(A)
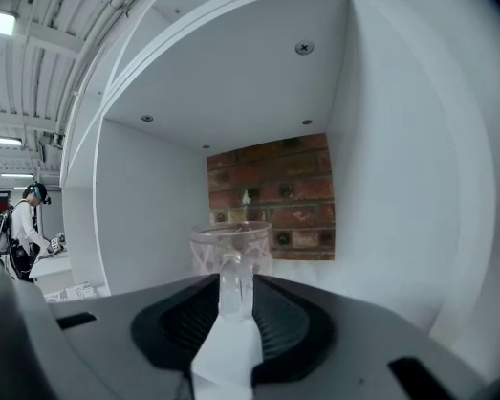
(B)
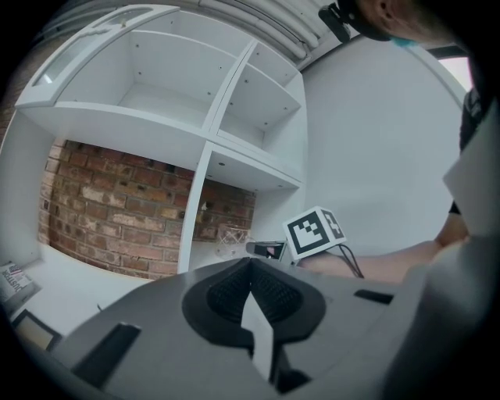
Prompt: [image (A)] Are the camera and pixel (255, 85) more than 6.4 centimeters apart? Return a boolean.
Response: True

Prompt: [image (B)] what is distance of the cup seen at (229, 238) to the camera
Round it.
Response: Approx. 28 centimeters.

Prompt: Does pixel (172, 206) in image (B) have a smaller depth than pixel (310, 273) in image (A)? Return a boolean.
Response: False

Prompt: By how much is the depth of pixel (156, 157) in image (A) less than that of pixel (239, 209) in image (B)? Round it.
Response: 38 centimeters.

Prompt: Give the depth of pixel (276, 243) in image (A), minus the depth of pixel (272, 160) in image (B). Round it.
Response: 8 centimeters.

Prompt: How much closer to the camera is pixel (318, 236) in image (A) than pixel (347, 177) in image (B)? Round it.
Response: 18 centimeters.

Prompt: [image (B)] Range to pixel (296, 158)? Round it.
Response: Approx. 37 centimeters.

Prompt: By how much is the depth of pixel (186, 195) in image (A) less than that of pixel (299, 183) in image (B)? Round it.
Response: 7 centimeters.

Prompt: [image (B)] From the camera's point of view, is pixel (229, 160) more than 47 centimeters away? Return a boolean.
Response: False

